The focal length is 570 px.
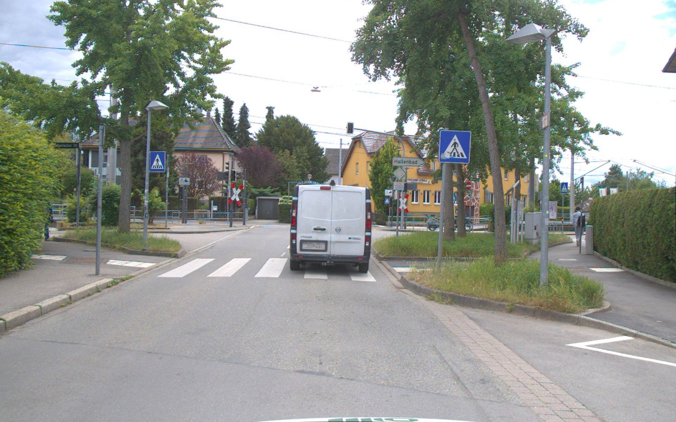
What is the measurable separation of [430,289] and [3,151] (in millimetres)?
7819

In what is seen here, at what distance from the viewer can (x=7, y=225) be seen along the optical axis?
1004 cm

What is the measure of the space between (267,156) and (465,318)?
194ft

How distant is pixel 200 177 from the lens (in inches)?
2610

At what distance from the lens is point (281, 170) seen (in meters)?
69.9

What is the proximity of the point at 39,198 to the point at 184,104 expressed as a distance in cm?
788

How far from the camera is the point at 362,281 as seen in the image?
1169 centimetres

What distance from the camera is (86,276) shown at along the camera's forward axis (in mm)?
10906

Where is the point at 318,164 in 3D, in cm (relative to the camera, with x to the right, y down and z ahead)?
(-341, -563, 7820)

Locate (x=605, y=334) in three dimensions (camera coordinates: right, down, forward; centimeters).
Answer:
(333, 153, 722)

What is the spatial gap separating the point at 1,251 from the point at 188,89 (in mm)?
11596

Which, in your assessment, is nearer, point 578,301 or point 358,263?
point 578,301

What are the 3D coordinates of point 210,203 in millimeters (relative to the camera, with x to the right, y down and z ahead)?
(-12794, -334, 54707)

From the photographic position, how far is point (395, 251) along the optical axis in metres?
16.3

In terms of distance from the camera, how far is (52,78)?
1947 cm

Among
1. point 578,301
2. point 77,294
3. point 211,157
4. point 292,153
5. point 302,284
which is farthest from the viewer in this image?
point 292,153

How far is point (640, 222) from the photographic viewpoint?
40.8ft

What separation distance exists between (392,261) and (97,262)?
748 centimetres

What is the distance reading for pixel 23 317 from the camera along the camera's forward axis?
24.1 ft

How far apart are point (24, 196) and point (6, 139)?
1256 millimetres

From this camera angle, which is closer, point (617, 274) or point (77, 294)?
point (77, 294)

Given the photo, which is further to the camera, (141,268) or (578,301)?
(141,268)

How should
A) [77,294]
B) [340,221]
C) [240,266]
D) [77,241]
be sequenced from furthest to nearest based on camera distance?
[77,241]
[240,266]
[340,221]
[77,294]
